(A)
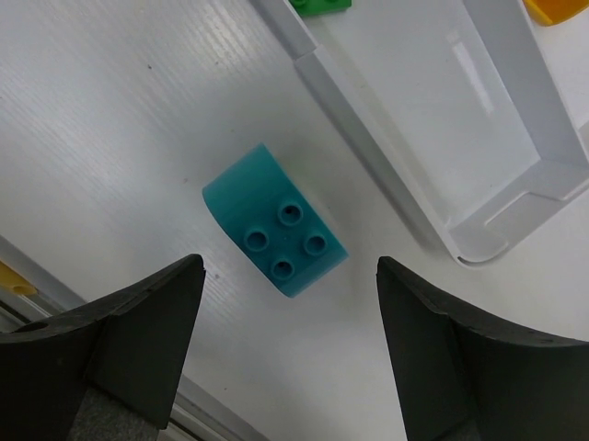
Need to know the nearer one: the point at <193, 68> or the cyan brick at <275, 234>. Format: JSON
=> {"value": "cyan brick at <275, 234>"}
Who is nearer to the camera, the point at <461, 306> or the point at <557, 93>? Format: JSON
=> {"value": "point at <461, 306>"}
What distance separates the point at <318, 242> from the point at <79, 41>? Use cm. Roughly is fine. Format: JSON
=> {"value_cm": 13}
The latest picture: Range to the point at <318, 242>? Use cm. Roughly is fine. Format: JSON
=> {"value_cm": 14}
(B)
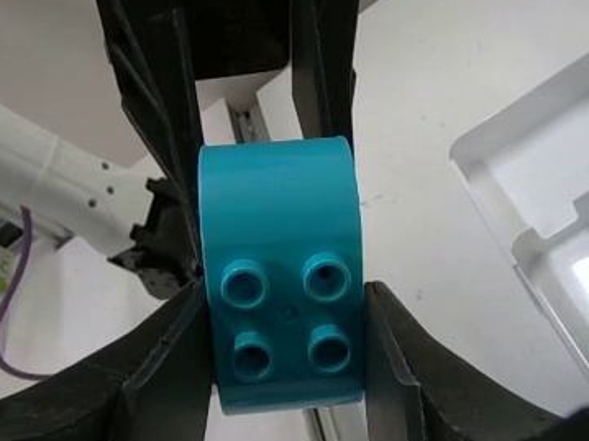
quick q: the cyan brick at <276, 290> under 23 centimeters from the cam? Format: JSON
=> {"value": true}
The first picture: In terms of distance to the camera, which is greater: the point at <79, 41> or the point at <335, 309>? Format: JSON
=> {"value": "point at <335, 309>"}
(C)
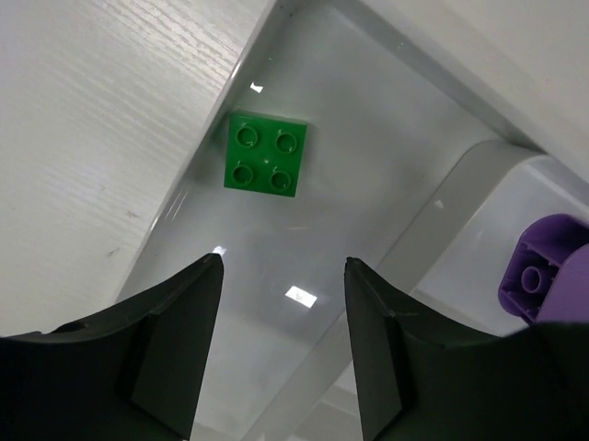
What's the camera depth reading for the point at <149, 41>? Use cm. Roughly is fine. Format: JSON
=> {"value_cm": 15}
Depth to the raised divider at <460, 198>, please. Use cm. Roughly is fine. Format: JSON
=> {"value_cm": 16}
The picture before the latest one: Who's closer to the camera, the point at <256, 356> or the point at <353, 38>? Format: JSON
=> {"value": "point at <256, 356>"}
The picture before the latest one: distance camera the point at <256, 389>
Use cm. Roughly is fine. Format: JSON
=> {"value_cm": 13}
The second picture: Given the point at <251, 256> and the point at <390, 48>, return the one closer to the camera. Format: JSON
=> {"value": "point at <251, 256>"}
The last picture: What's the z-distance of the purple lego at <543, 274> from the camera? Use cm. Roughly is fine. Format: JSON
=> {"value_cm": 17}
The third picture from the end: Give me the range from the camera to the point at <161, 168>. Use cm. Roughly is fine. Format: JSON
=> {"value_cm": 18}
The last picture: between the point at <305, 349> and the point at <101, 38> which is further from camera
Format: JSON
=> {"value": "point at <305, 349>"}
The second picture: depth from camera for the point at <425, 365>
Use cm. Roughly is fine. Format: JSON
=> {"value_cm": 9}
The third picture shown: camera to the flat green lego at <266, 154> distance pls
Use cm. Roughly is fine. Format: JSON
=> {"value_cm": 15}
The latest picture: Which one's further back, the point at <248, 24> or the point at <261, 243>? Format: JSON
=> {"value": "point at <261, 243>"}
